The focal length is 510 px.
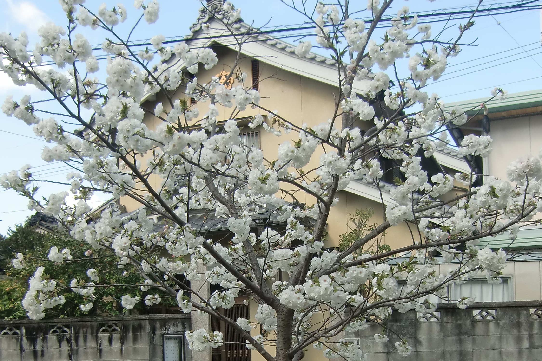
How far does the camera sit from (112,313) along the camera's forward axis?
10203 mm

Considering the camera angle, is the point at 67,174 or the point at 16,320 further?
the point at 16,320

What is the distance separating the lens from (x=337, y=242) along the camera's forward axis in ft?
36.7

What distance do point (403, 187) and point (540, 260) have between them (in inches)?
215

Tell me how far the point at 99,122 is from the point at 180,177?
1.59 metres

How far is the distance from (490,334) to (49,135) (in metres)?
7.55

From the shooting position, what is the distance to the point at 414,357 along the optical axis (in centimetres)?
864

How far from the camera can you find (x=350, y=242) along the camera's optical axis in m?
9.74

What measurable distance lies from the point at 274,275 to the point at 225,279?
82 centimetres

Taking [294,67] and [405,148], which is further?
[294,67]

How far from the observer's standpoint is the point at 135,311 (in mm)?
10680

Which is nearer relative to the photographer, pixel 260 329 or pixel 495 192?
pixel 495 192

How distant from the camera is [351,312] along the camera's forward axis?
684 cm

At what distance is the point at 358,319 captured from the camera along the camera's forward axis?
6984 millimetres

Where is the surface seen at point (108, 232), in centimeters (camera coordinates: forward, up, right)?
(574, -59, -185)

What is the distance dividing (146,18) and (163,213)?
7.33ft

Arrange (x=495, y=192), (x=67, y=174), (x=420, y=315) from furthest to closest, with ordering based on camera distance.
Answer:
(x=420, y=315) → (x=67, y=174) → (x=495, y=192)

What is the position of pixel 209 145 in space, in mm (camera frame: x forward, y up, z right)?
(5445, 383, -657)

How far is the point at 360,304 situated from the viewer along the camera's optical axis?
18.5ft

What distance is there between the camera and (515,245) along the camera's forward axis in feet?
32.9

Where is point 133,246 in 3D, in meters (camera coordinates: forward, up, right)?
(6.32, -0.82, -1.72)

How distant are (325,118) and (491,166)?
3914mm

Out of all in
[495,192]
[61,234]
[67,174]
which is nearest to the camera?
[495,192]
